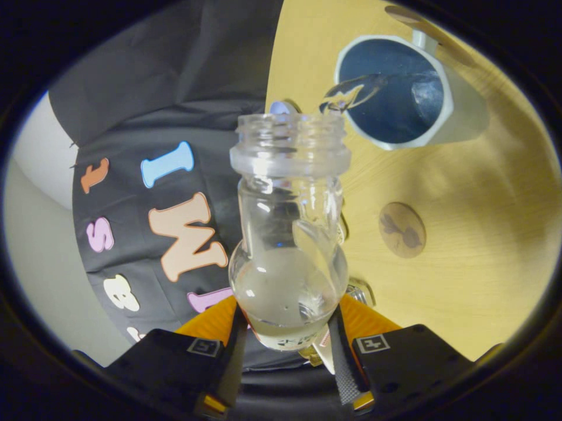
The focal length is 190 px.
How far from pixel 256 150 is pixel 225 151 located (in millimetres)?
861

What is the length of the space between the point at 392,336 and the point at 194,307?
2.999 ft

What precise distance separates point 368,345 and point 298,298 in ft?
0.143

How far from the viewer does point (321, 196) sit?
6.8cm

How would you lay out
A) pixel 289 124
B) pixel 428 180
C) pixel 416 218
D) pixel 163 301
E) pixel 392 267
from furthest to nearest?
pixel 163 301, pixel 392 267, pixel 416 218, pixel 428 180, pixel 289 124

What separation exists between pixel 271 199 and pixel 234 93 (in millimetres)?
1068

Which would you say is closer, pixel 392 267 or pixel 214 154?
pixel 392 267

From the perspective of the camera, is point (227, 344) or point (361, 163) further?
point (361, 163)

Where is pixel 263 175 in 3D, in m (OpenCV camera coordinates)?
(-0.006, -0.013, 0.063)

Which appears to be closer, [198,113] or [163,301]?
[163,301]

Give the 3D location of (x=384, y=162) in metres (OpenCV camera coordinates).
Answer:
(0.133, -0.073, 0.218)

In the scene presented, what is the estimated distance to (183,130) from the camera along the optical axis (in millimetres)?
820

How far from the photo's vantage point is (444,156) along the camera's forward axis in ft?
0.403

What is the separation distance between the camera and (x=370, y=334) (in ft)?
0.233

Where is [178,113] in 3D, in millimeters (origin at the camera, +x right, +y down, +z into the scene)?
(-561, -606, 808)

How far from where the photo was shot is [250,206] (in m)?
0.073

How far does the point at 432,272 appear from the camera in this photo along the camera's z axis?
177 millimetres

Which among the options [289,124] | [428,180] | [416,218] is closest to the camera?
[289,124]

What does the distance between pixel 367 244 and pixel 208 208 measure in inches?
26.32

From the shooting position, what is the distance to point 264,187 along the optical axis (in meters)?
0.066

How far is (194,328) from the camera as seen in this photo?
0.264 ft

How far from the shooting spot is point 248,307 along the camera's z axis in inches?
3.43

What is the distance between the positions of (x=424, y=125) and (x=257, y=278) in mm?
196
